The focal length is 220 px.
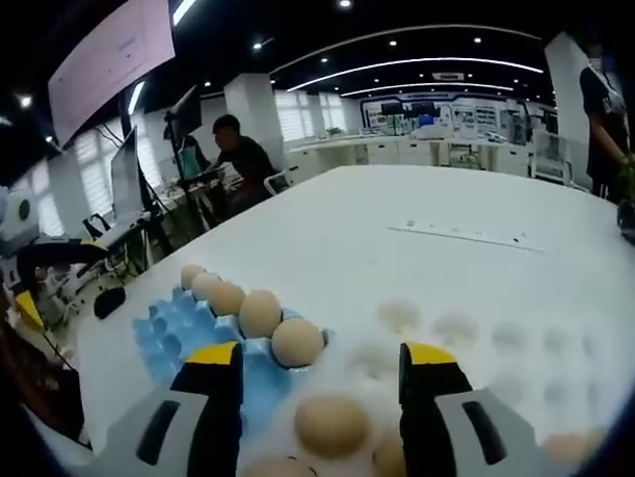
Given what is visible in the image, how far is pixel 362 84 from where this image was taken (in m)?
5.351

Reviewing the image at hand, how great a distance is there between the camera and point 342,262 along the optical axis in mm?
312

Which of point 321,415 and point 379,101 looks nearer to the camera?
point 321,415

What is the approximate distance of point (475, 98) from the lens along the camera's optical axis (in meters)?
3.949

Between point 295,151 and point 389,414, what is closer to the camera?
point 389,414

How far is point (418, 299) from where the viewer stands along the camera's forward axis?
0.216 metres

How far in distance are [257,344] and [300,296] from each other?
0.352 ft

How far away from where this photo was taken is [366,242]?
0.348 meters

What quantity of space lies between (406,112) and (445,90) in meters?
1.700

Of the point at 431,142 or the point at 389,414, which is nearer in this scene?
the point at 389,414

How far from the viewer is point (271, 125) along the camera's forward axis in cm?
404.7

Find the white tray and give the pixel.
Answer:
(505, 345)

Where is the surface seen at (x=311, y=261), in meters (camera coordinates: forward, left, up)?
(0.330, 0.009, -0.035)

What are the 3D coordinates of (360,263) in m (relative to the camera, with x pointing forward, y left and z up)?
(0.300, -0.059, -0.035)

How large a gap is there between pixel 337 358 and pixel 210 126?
5134mm

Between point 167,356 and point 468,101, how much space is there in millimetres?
7103

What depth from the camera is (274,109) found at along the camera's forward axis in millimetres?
4021

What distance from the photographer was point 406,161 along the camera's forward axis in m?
2.288
